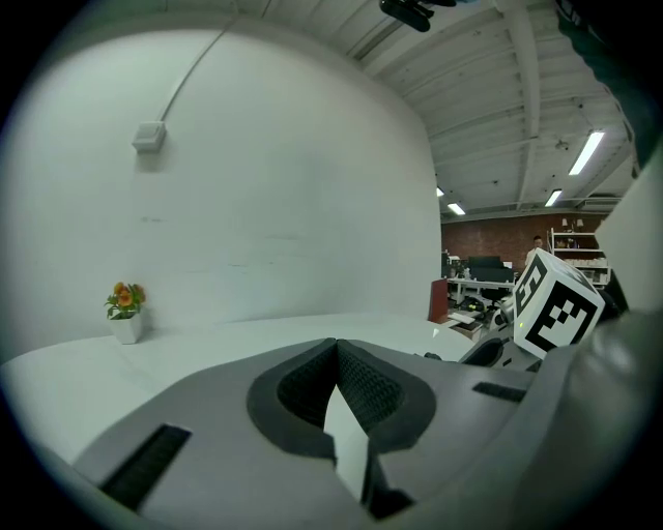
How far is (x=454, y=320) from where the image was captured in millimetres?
1046

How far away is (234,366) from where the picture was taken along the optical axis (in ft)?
0.21

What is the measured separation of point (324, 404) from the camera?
82mm

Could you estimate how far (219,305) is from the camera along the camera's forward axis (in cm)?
39.7

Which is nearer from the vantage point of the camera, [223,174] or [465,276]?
[223,174]

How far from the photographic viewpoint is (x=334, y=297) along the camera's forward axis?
63.4 centimetres

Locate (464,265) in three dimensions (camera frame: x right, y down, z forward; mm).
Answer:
(2963, 68, 2930)

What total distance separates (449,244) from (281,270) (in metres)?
5.87

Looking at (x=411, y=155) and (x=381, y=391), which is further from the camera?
(x=411, y=155)

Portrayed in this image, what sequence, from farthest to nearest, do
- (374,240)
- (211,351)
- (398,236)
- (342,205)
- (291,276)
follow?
1. (398,236)
2. (374,240)
3. (342,205)
4. (291,276)
5. (211,351)

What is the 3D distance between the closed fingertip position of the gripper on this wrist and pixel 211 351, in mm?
346

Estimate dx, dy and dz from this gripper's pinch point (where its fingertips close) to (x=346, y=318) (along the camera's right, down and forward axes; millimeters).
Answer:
(36, 135, 398)

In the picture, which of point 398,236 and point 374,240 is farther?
point 398,236

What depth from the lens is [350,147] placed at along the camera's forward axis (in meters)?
0.68

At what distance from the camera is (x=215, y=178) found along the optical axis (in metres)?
0.38

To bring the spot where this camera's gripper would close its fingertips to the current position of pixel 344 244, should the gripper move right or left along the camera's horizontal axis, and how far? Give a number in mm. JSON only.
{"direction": "right", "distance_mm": 39}

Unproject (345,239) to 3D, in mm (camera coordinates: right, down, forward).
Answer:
(52, -99, 664)

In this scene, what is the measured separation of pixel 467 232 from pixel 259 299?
6120 mm

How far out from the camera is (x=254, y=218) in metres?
0.46

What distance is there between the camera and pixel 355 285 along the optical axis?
2.306 ft

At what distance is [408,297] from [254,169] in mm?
1097

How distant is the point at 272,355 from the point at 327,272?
0.54m

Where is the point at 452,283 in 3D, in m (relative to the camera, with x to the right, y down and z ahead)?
(2.580, 0.449, 2.913)

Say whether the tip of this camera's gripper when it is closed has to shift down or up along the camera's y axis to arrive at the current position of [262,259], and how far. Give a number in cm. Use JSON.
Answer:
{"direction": "up", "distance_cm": 6.4}

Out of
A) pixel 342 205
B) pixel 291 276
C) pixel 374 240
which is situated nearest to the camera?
pixel 291 276

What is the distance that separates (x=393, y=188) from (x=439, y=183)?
3460 mm

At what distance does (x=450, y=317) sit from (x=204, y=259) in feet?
5.33
